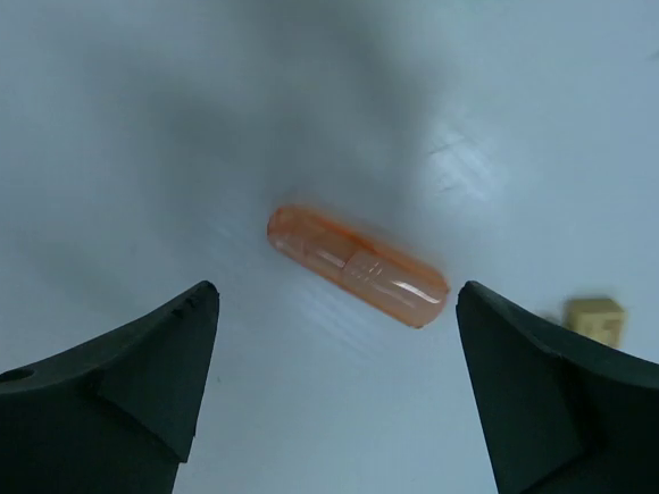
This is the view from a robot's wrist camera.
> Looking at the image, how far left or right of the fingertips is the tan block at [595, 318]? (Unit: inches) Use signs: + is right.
+4.6
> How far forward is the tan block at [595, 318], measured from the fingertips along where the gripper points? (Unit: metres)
0.019
